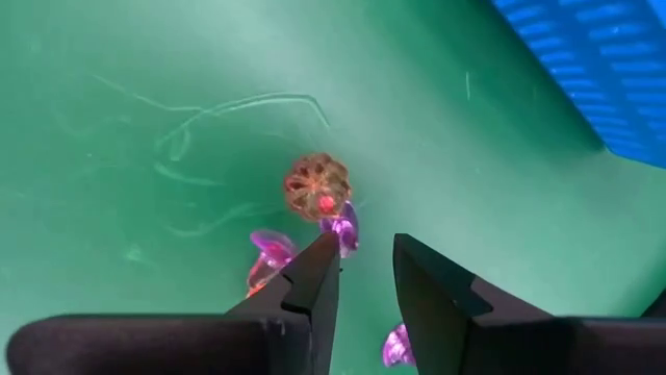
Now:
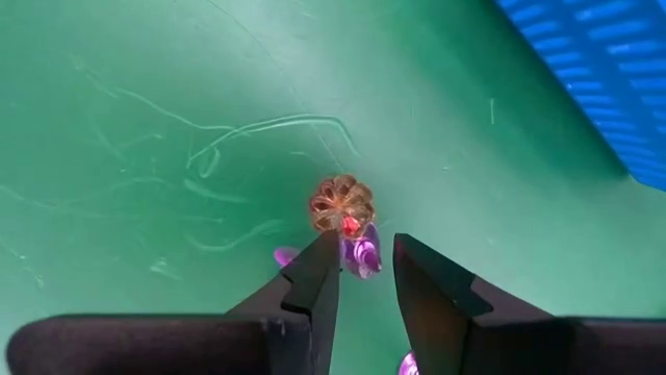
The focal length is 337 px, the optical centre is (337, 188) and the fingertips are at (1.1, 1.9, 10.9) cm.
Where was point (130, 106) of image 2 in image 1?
[93, 89]
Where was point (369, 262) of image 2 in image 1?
[347, 241]
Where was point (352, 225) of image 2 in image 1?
[328, 204]
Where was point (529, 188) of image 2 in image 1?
[507, 164]
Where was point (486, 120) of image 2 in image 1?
[463, 96]
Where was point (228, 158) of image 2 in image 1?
[199, 140]
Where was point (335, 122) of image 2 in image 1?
[308, 100]
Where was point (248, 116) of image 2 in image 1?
[218, 96]
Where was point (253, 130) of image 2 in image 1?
[224, 111]
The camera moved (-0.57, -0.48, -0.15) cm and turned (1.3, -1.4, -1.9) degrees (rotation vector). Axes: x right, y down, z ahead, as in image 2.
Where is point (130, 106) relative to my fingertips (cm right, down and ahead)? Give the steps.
Match in image 1: (93, 89)
Lens distortion: small
Without the rotation = (93, 89) rotated by (-1.3, 1.4, 1.9) degrees = (110, 91)
Parallax in x = 110 - 130 = -20 px
Pixels from centre = 110 - 337 = -227 px
Depth = (focal length · move right - pixels from centre · move ahead) / parallax = (337 · (-0.57) - (-227) · (-0.15)) / (-20) = (-192.09 - 34.05) / (-20) = -226.14 / (-20) = 11.3 cm
Right of the camera = (x - centre x) · depth / focal length = (130 - 337) · 11.3 / 337 = -6.9 cm
Down from the camera = (y - centre y) · depth / focal length = (106 - 188) · 11.3 / 337 = -2.7 cm
Offset = (right, down, depth) - fingertips = (-6.9, -2.7, 11.3) - (1.1, 1.9, 10.9) = (-8.0, -4.6, 0.4) cm
Between the fingers? no
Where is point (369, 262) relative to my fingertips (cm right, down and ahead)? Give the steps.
Match in image 1: (347, 241)
Lens distortion: small
Without the rotation = (347, 241) rotated by (-1.3, 1.4, 1.9) degrees = (353, 249)
Parallax in x = 353 - 369 = -16 px
Pixels from centre = 353 - 337 = 16 px
Depth = (focal length · move right - pixels from centre · move ahead) / parallax = (337 · (-0.57) - 16 · (-0.15)) / (-16) = (-192.09 - (-2.4)) / (-16) = -189.69 / (-16) = 11.9 cm
Right of the camera = (x - centre x) · depth / focal length = (369 - 337) · 11.9 / 337 = 1.1 cm
Down from the camera = (y - centre y) · depth / focal length = (262 - 188) · 11.9 / 337 = 2.6 cm
Offset = (right, down, depth) - fingertips = (1.1, 2.6, 11.9) - (1.1, 1.9, 10.9) = (0.0, 0.7, 1.0) cm
Between the fingers? maybe
